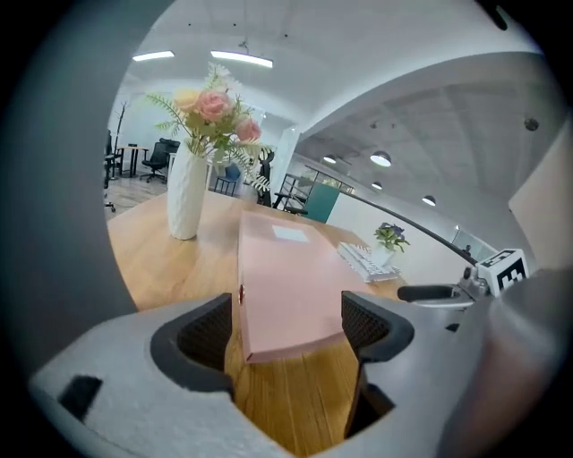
[request] Locate the tall white vase with one point.
[reply] x=186, y=198
[request] How far away does the spot at x=301, y=138 sit from the point where this was shot? Reply in plain English.
[reply] Maybe 3.56 metres.
[request] Work out how far the spot at x=354, y=289 is from the camera's viewpoint. Reply in plain English.
[reply] Roughly 0.21 metres from the viewpoint.
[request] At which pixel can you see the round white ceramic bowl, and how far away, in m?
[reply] I can't find the round white ceramic bowl in this picture.
